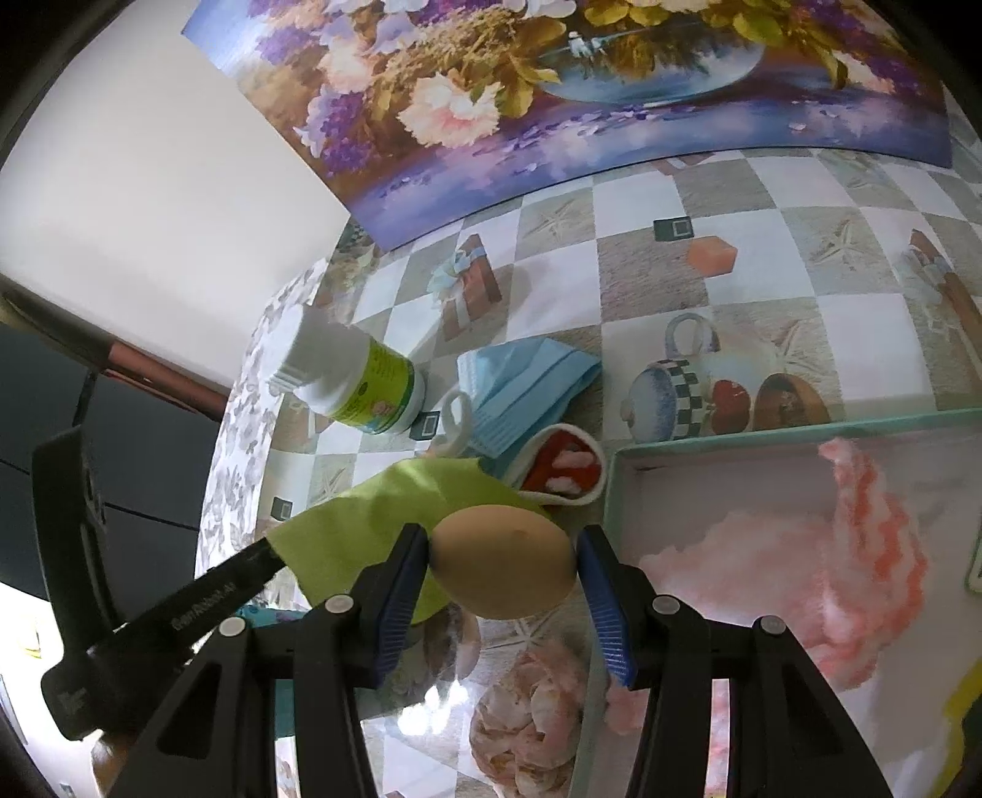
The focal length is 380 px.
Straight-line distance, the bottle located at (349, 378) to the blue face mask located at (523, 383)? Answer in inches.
3.9 inches
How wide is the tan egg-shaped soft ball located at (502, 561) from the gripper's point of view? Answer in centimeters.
4.5 centimeters
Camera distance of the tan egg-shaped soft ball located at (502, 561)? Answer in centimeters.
11.0 centimeters
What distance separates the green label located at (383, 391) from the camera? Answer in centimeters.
21.8 centimeters
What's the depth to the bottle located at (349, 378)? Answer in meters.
0.198 meters
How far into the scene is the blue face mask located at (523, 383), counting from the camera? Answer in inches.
6.6 inches
